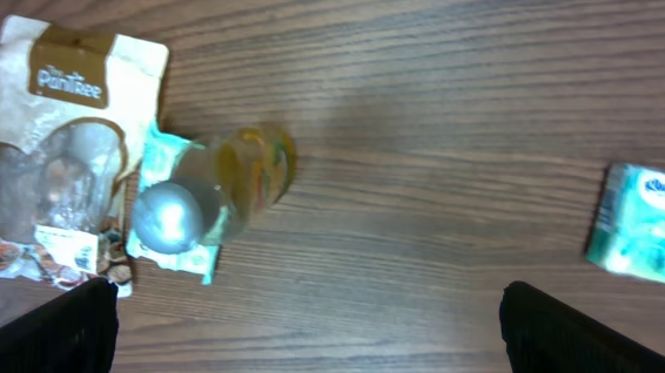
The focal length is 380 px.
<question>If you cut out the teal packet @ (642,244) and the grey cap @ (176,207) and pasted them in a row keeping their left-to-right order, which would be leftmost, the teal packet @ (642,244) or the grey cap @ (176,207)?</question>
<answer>The grey cap</answer>
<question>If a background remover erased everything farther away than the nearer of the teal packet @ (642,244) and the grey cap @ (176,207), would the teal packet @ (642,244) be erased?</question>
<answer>Yes</answer>
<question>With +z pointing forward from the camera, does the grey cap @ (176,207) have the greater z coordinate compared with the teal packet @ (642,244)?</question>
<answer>No</answer>
